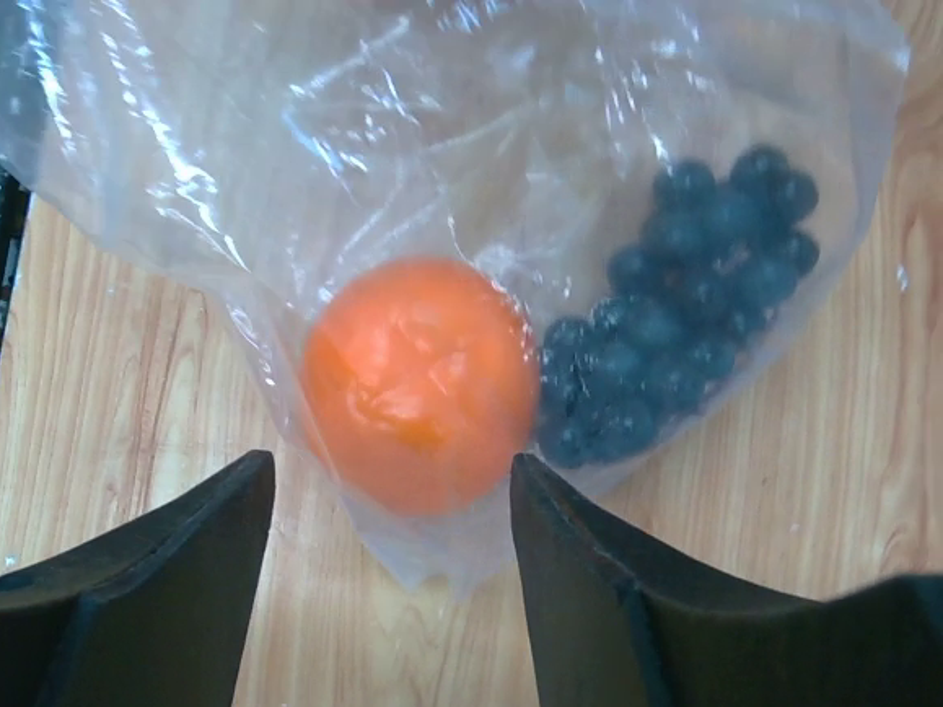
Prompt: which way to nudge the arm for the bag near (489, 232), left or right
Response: right

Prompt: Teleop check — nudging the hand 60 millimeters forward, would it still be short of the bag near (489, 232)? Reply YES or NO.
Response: YES.

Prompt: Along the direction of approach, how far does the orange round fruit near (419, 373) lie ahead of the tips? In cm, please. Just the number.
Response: 4.4

